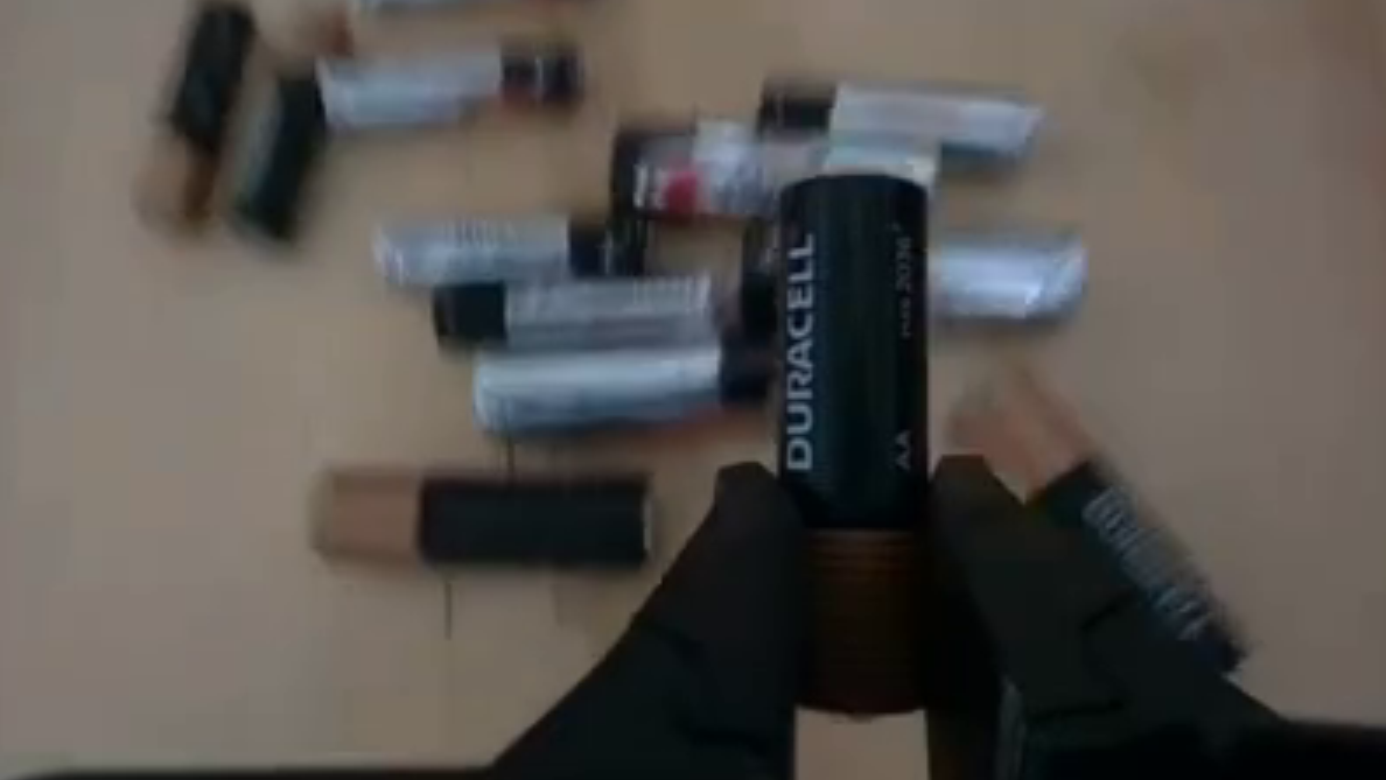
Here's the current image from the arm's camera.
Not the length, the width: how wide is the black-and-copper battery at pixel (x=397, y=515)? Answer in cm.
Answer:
Just about 1.3 cm.
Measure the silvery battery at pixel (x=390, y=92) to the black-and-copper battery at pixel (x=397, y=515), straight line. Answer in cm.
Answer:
Somewhere around 7.2 cm.
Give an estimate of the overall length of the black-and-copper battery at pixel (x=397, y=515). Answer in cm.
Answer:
5.1 cm, roughly.
